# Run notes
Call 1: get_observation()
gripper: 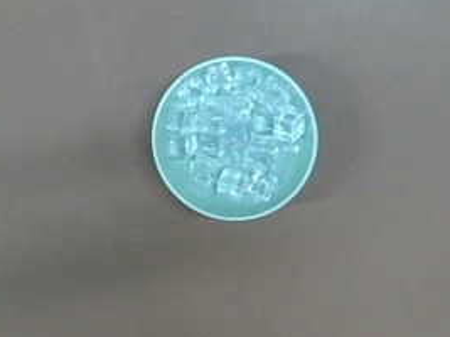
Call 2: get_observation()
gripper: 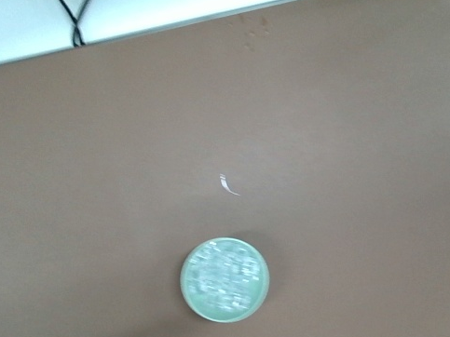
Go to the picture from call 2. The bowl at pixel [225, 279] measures six inches across.
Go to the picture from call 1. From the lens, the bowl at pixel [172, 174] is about twenty-two inches away.
